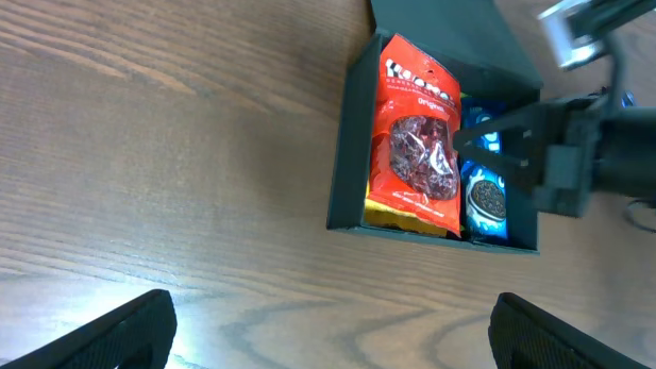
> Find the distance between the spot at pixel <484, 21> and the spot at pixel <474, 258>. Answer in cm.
28.5 cm
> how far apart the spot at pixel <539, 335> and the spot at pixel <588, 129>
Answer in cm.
17.2 cm
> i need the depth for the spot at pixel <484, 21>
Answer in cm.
41.4 cm
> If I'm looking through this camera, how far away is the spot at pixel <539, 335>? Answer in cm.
7.3 cm
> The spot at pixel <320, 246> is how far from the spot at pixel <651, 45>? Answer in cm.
66.4 cm
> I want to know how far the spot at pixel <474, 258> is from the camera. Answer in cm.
40.6 cm
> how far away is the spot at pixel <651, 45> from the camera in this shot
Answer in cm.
57.4 cm
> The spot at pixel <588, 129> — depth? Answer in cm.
19.5 cm
